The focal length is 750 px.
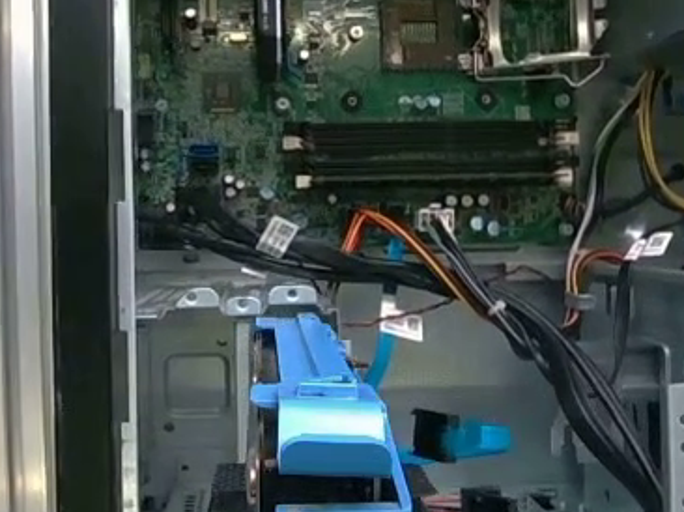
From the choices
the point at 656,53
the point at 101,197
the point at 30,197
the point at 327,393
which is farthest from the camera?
the point at 30,197

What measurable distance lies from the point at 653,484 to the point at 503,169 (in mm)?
173

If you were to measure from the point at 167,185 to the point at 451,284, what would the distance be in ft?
0.52

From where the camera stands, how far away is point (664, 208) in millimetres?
416

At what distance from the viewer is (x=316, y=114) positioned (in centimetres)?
40.6

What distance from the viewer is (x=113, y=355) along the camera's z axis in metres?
0.25

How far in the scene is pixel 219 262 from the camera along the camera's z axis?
1.326ft

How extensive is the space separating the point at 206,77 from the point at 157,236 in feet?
0.30

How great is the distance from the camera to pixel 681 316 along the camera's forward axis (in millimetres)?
328

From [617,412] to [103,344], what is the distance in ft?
0.72

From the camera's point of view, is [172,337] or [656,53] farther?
[172,337]

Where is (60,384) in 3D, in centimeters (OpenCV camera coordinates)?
(-9.4, 4.3, 24.2)

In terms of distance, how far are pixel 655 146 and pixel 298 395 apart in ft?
1.21

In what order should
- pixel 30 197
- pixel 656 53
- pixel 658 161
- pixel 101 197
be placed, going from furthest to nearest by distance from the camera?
pixel 658 161, pixel 30 197, pixel 656 53, pixel 101 197

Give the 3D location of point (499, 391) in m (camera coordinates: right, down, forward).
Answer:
(0.089, 0.077, 0.439)

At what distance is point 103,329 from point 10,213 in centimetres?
20.4

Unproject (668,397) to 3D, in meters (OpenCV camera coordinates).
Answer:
(0.117, 0.050, 0.282)

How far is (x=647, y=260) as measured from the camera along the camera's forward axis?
14.13 inches

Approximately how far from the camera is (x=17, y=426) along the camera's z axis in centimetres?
41.2

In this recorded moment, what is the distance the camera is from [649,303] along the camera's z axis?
348 mm

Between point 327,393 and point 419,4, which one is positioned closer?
point 327,393

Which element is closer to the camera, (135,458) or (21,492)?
(135,458)

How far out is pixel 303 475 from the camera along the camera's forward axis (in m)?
0.12
